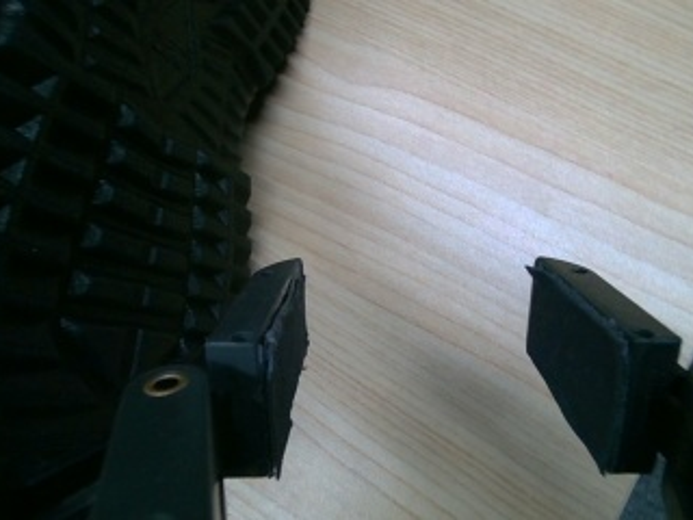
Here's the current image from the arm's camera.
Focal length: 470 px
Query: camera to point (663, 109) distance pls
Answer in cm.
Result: Depth: 16 cm.
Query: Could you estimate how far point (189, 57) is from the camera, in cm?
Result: 14 cm or so.
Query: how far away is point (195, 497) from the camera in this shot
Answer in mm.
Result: I'd estimate 49 mm.
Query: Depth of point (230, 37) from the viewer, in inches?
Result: About 6 in from the camera.
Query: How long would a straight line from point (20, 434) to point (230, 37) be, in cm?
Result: They're about 12 cm apart.
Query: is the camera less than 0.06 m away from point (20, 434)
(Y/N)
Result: N.
